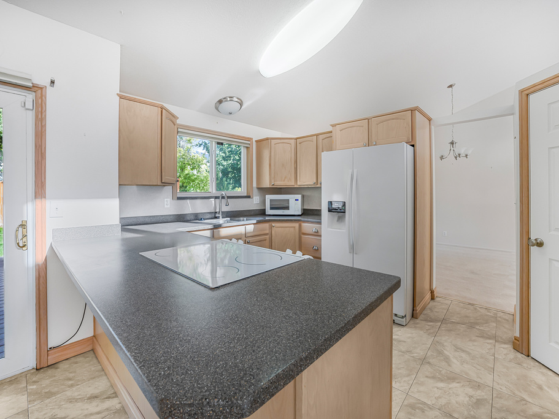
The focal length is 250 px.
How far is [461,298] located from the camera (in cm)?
299

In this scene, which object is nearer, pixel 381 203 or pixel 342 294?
pixel 342 294

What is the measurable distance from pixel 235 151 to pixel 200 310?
354cm

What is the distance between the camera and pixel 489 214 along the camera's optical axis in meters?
5.32

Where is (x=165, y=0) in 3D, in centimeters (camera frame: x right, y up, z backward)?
(-78, 144, -174)

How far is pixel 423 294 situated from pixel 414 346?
85cm

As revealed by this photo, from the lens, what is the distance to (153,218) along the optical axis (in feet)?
9.65

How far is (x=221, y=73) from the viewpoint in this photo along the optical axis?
105 inches

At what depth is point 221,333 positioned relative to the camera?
55 centimetres

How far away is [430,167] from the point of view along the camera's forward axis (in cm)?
291

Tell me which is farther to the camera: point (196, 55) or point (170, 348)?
point (196, 55)

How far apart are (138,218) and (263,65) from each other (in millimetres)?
2126

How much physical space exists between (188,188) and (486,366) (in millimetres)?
3424

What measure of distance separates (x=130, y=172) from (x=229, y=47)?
4.74 feet

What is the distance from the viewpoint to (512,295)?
10.0ft

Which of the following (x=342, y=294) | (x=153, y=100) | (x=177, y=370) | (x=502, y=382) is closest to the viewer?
(x=177, y=370)

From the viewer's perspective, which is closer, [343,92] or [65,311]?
[65,311]

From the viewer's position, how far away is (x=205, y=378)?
0.41 meters

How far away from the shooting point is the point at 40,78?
174cm

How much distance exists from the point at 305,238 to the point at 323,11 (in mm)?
2452

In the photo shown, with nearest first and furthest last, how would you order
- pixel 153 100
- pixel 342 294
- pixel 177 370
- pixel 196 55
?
pixel 177 370 → pixel 342 294 → pixel 196 55 → pixel 153 100

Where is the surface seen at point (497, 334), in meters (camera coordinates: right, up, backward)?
(1.90, -1.09, -2.22)

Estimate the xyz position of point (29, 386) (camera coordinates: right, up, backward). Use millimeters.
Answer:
(-1606, -1141, -1625)
